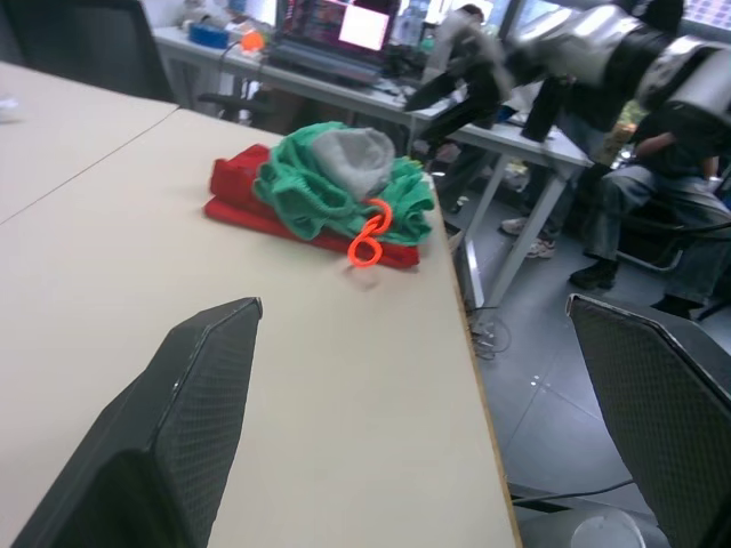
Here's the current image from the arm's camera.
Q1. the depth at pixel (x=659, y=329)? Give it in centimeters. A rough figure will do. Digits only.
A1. 7

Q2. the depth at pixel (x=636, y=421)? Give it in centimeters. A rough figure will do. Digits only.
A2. 8

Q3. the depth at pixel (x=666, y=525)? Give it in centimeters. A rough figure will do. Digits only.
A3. 7

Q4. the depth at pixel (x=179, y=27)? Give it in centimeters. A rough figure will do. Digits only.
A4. 111

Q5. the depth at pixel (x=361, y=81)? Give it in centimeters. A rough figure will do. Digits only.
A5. 108

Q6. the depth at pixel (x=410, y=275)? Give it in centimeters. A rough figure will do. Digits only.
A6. 44

